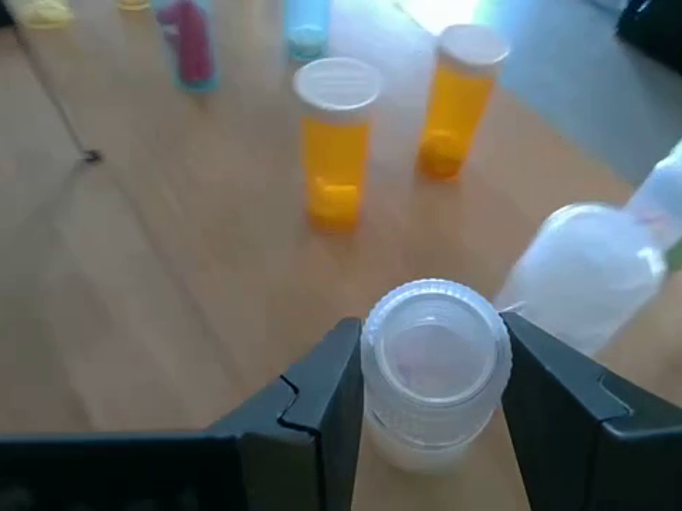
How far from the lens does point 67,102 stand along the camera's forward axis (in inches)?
8.72

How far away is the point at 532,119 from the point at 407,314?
0.180 m

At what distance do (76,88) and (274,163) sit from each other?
4.12 inches

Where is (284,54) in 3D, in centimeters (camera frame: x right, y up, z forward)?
(-2.9, 10.8, 25.0)

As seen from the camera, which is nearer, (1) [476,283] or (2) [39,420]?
(1) [476,283]

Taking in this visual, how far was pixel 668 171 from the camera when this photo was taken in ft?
0.483

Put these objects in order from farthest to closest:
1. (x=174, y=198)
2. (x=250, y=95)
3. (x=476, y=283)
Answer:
(x=250, y=95), (x=174, y=198), (x=476, y=283)

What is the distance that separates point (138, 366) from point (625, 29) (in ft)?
8.608

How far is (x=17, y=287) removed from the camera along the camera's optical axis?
1.076 ft

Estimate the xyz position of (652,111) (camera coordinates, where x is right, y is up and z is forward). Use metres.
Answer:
(1.329, 0.617, 1.823)

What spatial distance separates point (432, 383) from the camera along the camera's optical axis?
0.295 feet

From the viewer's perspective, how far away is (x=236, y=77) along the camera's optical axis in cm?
23.7

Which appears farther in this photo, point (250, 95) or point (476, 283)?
point (250, 95)

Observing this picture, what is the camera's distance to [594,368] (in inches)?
2.85

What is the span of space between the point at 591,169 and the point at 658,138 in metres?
1.962

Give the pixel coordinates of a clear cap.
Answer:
(432, 354)

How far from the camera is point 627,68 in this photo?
199.5 centimetres

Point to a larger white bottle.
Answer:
(635, 243)

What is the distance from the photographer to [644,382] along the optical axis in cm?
15.7
